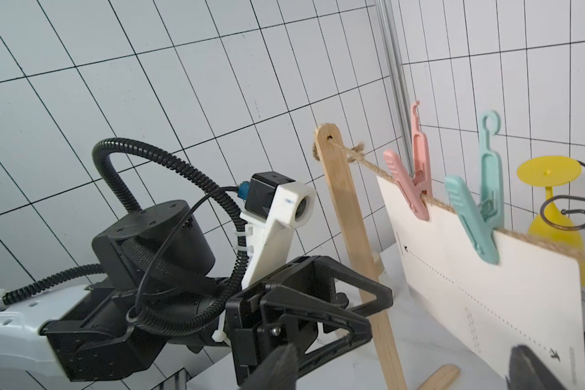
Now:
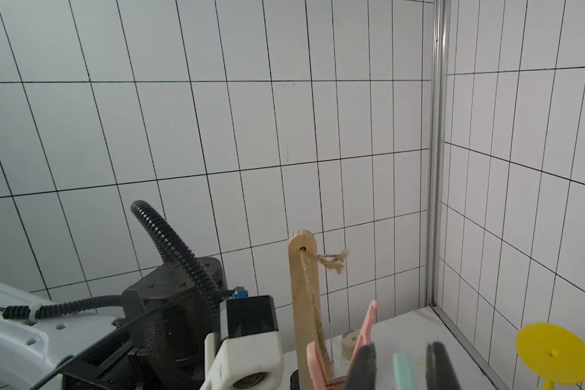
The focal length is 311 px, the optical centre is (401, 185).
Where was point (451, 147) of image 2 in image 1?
[410, 67]
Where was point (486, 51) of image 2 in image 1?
out of view
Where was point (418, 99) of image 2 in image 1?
[368, 27]
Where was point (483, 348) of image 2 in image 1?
hidden
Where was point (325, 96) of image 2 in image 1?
[278, 41]
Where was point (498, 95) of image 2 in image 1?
out of view
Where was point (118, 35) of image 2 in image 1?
[40, 16]
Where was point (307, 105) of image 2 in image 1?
[263, 55]
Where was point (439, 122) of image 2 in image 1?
[393, 45]
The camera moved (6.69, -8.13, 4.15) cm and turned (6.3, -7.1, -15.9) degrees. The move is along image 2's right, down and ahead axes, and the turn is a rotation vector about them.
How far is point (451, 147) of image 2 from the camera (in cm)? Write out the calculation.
Match in image 1: (410, 67)
Lens distortion: small, but non-square pixels can throw off triangulation
Estimated depth ≈ 81.0 cm
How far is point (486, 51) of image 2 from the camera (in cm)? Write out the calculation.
Match in image 1: out of view, so can't triangulate
Estimated depth ≈ 64.9 cm
